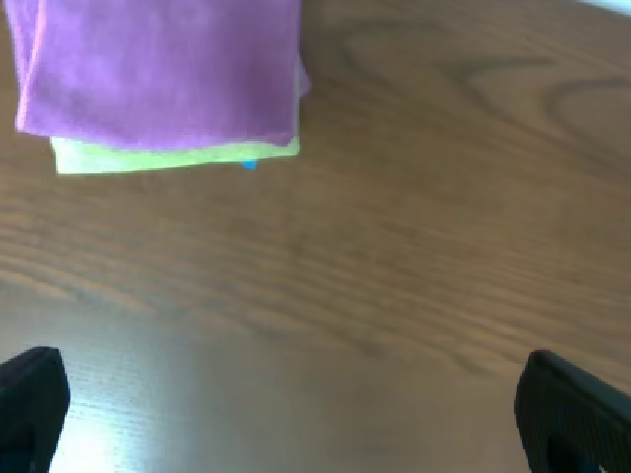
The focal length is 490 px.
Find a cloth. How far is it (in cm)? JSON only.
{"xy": [164, 78], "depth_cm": 29.9}
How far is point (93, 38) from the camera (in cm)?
29.5
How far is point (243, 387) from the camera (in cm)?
37.5
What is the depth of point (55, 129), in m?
0.284
